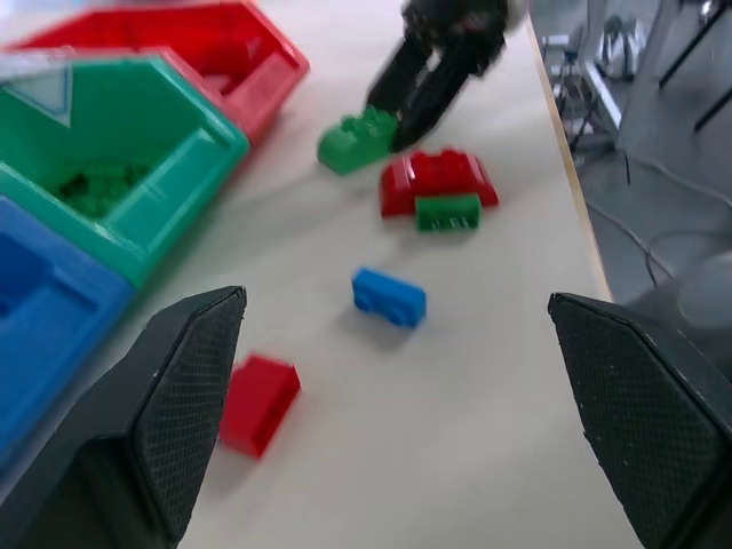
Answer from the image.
Can you see whether pixel (x=148, y=203) or pixel (x=32, y=102) is farther from the camera?

Pixel (x=32, y=102).

Need depth of pixel (x=413, y=54) from the camera. (in m)

0.288 meters.

Checking: how far is pixel (x=118, y=470) from my camera right now? (in m)

0.057 meters.

Where along the depth axis is pixel (x=453, y=164), counting from the camera? (in m)

0.249 meters.

Estimate the true distance between pixel (x=53, y=239) and pixel (x=118, y=470). (in m)

0.155 meters.

